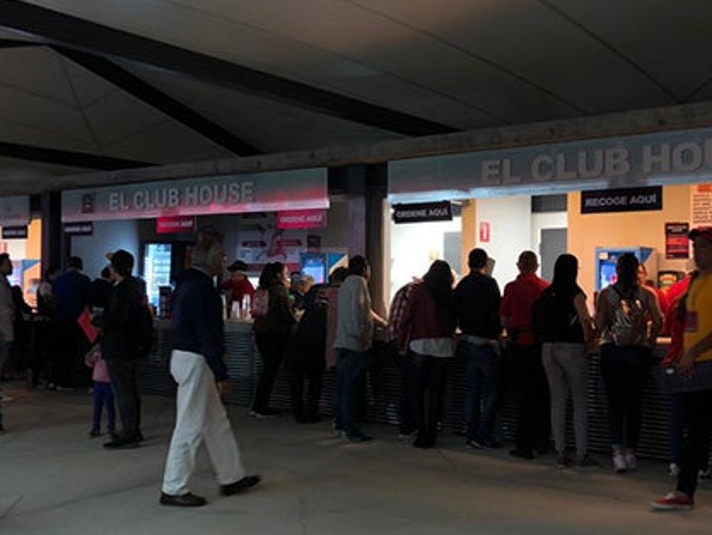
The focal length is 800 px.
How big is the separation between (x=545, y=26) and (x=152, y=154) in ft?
25.6

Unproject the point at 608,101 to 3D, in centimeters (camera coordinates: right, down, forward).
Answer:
(263, -173, 819)

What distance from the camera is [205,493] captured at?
17.8 ft

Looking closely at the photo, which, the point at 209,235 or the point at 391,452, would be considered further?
the point at 391,452

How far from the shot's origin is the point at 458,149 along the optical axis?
7.36 m

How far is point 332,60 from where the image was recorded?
7.35m

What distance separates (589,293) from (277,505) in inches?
241

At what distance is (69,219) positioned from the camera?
11.5 meters

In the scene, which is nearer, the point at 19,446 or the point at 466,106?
the point at 19,446

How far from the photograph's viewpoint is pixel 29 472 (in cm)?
610

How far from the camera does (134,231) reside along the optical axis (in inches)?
619

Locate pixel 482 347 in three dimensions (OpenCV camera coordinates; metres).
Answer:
(1.08, 0.69, 6.78)

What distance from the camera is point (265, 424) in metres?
8.00

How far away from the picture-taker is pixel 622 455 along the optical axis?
596 cm

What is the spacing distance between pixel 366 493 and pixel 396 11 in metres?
3.58

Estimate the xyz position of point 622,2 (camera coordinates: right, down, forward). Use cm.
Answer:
(198, -196, 584)

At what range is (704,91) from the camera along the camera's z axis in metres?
7.74

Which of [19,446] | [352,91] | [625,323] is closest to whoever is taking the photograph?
[625,323]

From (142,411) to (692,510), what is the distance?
6.03 m

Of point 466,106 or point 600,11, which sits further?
point 466,106

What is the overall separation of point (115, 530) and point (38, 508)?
0.78 meters

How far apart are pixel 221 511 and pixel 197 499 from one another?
0.72 ft

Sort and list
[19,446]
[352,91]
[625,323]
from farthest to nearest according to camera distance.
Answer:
[352,91] → [19,446] → [625,323]
